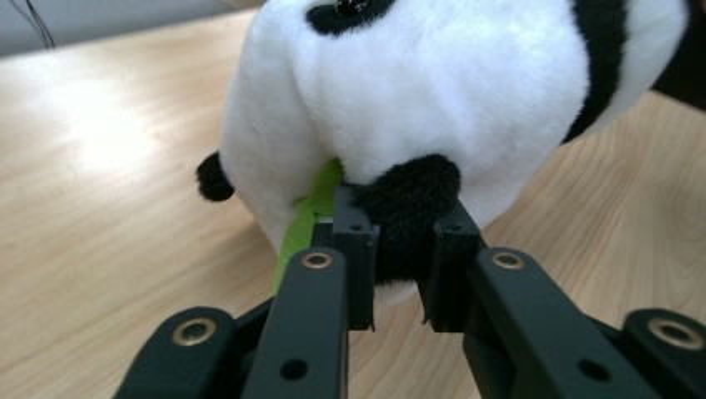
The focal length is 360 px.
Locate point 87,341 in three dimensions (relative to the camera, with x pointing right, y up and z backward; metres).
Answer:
(-0.113, -0.061, -0.153)

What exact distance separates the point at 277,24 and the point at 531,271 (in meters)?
0.095

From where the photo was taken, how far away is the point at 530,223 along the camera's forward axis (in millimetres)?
248

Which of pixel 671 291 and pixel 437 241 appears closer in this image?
pixel 437 241

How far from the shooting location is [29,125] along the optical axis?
0.773ft

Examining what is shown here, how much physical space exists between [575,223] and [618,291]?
54 millimetres

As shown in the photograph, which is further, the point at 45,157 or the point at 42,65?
the point at 42,65

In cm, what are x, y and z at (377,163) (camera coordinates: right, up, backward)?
(0.6, 0.9, -9.5)

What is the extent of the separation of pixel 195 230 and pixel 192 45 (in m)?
0.227

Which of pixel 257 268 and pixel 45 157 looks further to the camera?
pixel 45 157

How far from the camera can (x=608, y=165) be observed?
12.39 inches

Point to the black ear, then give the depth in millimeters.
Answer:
[412,200], 89 millimeters

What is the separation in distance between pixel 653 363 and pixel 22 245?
242mm

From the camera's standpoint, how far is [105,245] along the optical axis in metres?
0.185

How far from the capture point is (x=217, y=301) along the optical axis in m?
0.174

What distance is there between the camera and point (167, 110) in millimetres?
270

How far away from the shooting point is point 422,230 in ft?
0.288

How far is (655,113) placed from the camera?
403 millimetres
